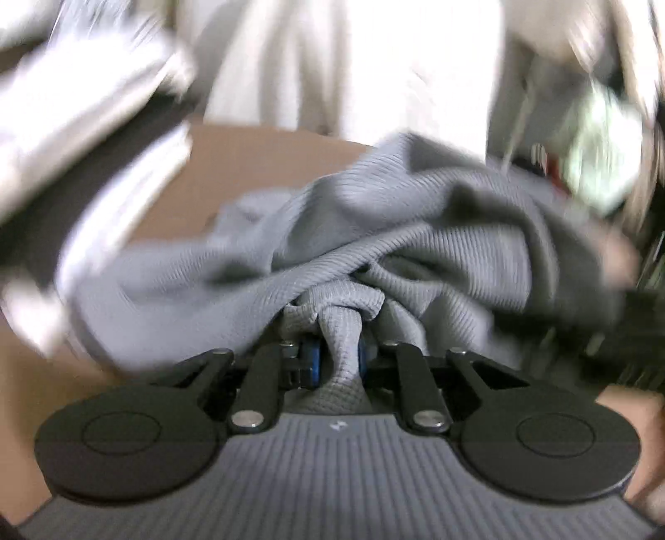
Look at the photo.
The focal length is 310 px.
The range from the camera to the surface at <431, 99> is 71.8 cm.
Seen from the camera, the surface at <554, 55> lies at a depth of 68.5 cm.
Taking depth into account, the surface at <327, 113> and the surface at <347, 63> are 16.0 cm apart.
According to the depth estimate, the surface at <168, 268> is 18.2 cm from the camera.
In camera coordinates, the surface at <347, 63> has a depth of 69.7 cm.
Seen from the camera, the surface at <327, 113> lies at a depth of 80.4 cm.
